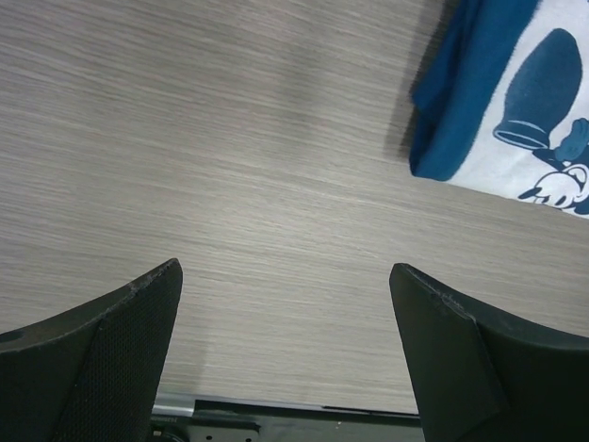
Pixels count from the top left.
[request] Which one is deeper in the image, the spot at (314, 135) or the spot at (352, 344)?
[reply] The spot at (352, 344).
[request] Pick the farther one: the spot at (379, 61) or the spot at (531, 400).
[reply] The spot at (379, 61).
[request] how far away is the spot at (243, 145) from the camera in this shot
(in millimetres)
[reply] 271 millimeters.
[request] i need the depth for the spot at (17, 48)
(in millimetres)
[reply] 231 millimeters.
